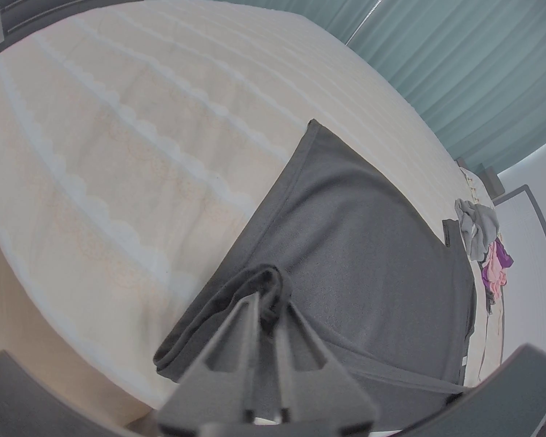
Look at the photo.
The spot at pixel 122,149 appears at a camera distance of 4.8 in.
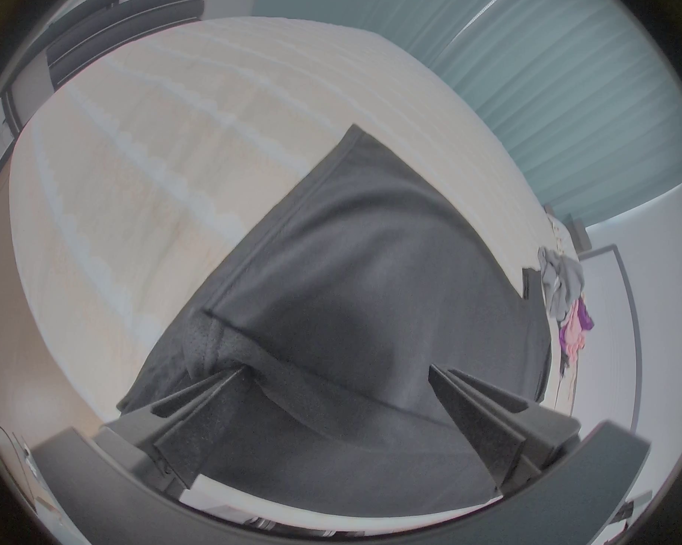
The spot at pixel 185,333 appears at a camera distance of 3.4 in.
